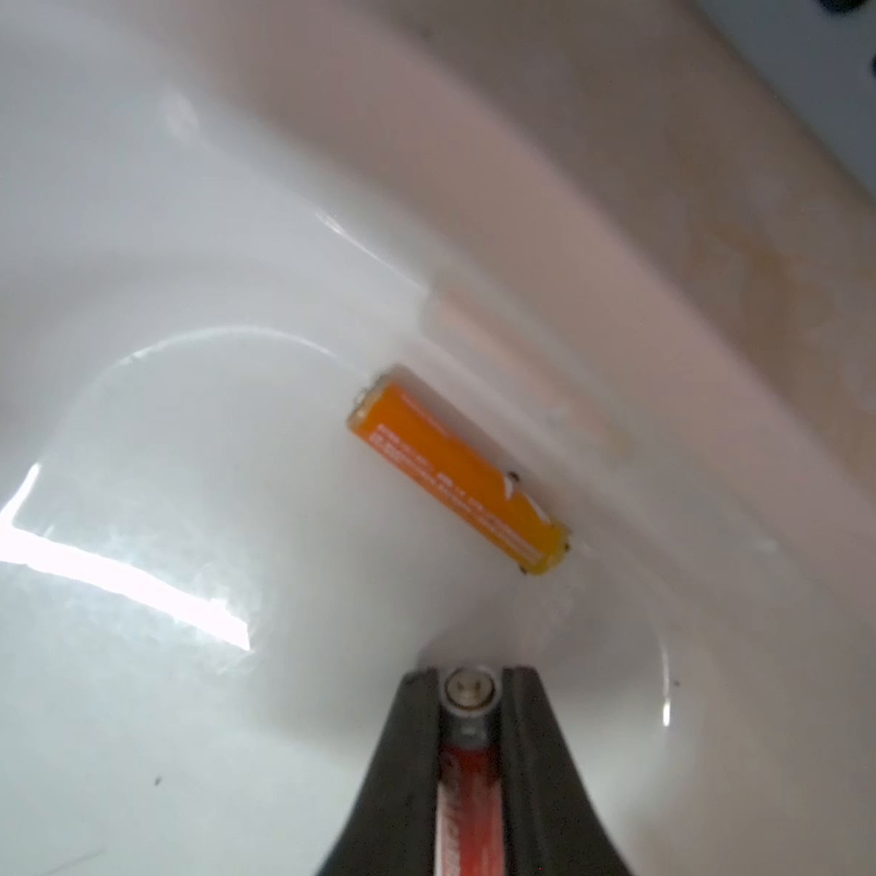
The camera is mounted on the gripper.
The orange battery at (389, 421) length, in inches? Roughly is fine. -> The object referred to as the orange battery at (389, 421) is roughly 2 inches long.
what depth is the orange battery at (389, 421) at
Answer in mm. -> From the lens, the orange battery at (389, 421) is about 78 millimetres away.
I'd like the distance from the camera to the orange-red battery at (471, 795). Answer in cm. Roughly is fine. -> From where the picture was taken, the orange-red battery at (471, 795) is about 8 centimetres away.
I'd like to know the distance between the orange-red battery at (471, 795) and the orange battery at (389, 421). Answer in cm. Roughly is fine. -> The Euclidean distance from the orange-red battery at (471, 795) to the orange battery at (389, 421) measures 6 centimetres.
